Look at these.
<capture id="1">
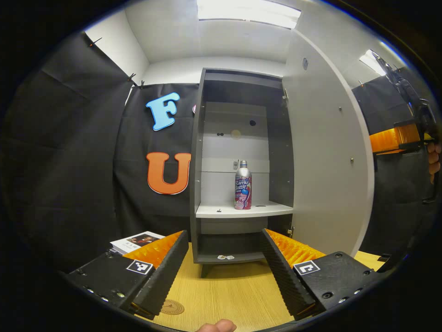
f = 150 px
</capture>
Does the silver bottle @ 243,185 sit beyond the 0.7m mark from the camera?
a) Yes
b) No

b)

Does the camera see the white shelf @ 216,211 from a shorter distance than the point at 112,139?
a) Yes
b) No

a)

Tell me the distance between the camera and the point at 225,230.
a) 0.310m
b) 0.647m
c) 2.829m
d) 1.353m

b)

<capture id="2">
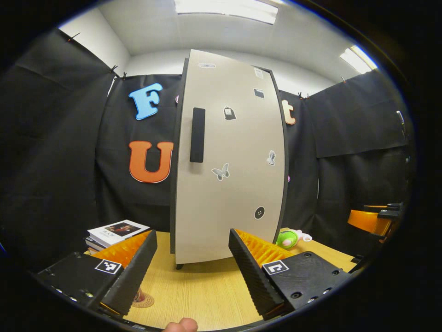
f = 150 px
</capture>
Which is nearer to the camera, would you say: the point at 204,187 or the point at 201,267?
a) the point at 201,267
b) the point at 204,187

b)

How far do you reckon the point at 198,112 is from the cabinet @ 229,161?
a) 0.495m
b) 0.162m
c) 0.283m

b)

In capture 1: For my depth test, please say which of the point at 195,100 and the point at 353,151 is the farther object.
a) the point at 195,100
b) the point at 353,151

a)

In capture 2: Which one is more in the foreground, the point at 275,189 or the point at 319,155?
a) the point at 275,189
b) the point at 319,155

a)

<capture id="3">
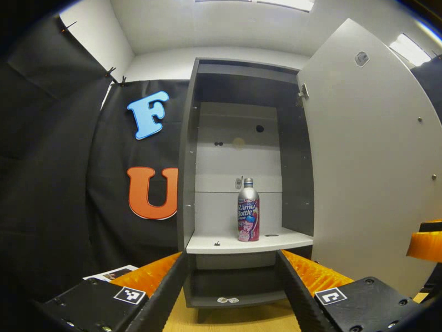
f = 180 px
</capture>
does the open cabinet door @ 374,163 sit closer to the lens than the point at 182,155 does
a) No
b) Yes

b)

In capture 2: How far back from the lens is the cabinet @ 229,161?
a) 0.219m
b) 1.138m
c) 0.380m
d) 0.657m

c)

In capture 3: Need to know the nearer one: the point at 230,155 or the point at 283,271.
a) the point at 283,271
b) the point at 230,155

a)

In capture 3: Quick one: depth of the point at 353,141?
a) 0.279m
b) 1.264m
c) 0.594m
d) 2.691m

a)

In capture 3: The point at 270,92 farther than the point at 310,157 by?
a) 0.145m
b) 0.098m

a)

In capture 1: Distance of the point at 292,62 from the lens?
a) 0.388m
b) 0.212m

a)

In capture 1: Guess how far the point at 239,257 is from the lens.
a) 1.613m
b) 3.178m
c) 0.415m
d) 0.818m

c)

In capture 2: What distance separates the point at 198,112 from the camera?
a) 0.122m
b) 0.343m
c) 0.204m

b)

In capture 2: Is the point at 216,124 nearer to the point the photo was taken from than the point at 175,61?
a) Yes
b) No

a)

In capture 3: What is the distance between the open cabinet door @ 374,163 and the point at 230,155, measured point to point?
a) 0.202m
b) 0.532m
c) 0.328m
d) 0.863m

b)

